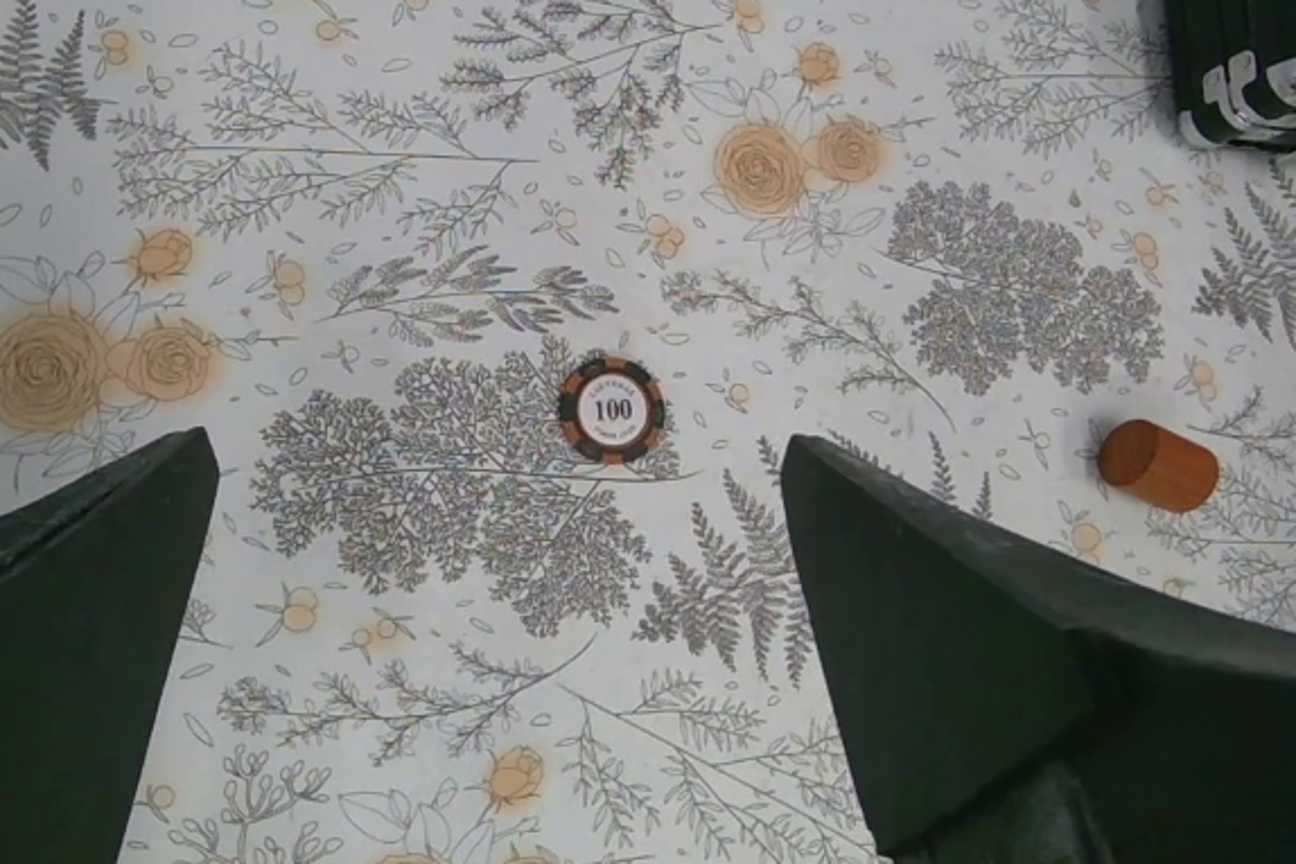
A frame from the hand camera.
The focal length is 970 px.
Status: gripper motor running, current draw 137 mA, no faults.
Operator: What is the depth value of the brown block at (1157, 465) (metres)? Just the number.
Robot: 0.368
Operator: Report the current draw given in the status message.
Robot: 137 mA
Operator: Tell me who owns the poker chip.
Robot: I can't tell from the photo who owns the poker chip.
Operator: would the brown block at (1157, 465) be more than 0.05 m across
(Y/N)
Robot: N
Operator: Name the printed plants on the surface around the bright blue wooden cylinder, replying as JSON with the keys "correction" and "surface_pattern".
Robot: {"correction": "The wooden cylinder is orange-brown, not bright blue.", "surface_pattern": "roses, ferns and leafy sprigs"}
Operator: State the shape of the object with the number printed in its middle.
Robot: It is a round, flat disc.
